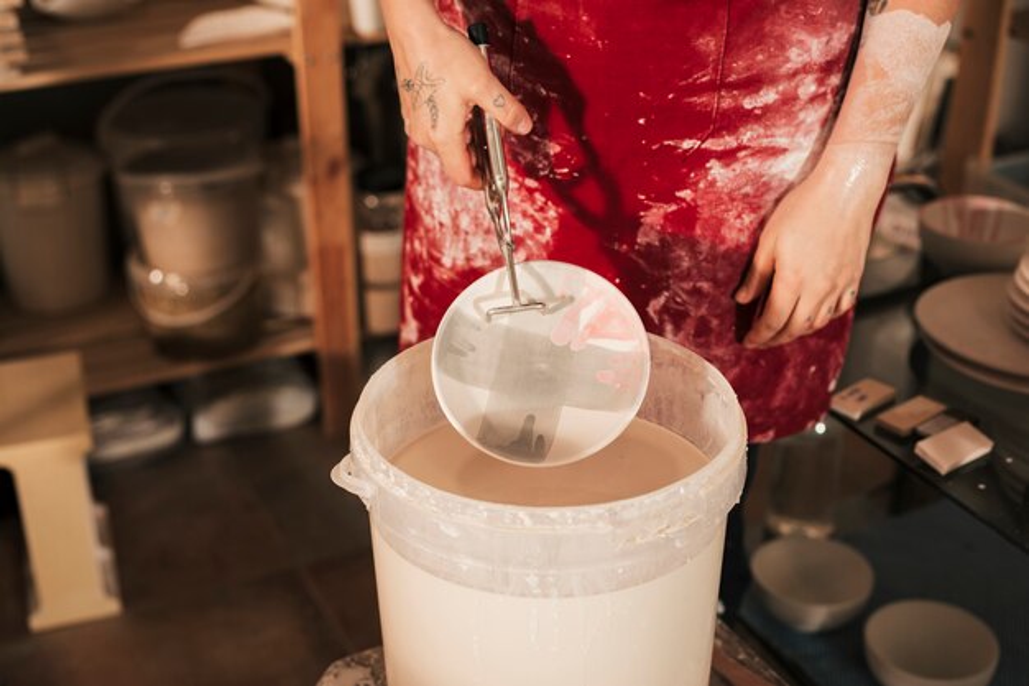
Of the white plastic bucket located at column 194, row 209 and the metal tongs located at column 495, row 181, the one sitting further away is the white plastic bucket.
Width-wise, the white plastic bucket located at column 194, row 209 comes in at twenty-three centimetres.
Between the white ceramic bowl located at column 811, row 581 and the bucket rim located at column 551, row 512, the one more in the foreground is the bucket rim.
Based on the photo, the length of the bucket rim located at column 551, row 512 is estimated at twenty-nine centimetres.
